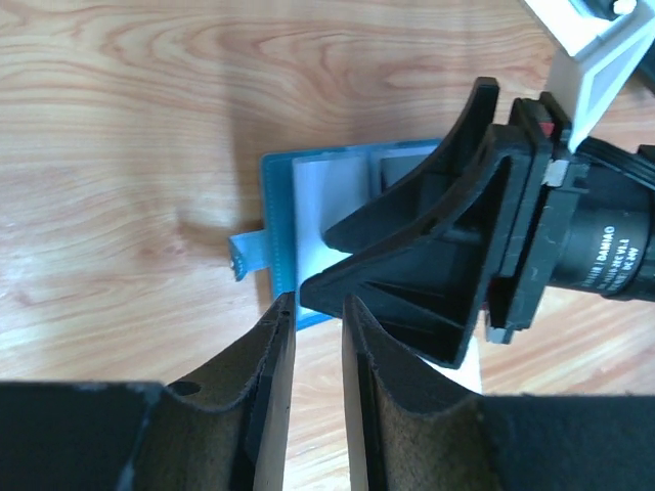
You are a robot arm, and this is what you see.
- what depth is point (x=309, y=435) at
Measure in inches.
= 11.8
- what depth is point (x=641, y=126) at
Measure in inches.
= 16.4
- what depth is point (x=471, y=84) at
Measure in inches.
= 12.3
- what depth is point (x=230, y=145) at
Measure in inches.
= 9.5
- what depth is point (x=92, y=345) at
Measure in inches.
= 8.9
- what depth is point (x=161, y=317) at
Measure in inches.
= 9.4
